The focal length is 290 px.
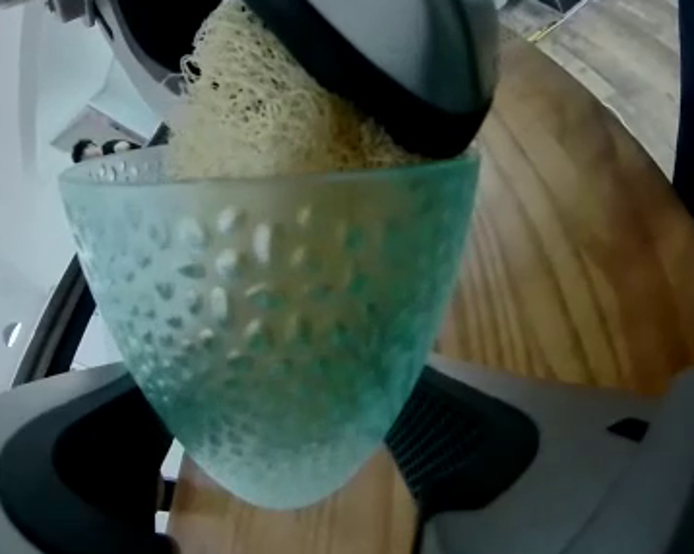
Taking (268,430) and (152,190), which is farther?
(268,430)

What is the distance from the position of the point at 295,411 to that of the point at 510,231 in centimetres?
20.9

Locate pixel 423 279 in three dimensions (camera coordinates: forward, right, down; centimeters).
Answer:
(7.0, 1.8, 0.1)

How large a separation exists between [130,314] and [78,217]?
0.027m

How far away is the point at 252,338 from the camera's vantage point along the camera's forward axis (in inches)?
2.36

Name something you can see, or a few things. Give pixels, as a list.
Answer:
- teal dimpled glass cup [274, 330]

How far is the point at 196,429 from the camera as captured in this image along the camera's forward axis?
8.2 centimetres

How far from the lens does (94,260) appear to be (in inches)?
2.14

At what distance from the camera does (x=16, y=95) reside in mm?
954

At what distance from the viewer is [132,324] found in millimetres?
62

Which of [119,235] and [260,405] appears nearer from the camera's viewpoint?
[119,235]

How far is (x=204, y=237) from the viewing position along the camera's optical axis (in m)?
0.047

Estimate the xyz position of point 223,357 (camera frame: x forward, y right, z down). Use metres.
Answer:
(0.063, -0.027, 0.019)

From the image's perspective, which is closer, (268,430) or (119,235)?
(119,235)

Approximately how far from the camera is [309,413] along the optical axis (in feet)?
0.257

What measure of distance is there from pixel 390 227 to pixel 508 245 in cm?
19.7

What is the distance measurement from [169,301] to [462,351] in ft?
0.671

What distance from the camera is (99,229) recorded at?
1.90 inches
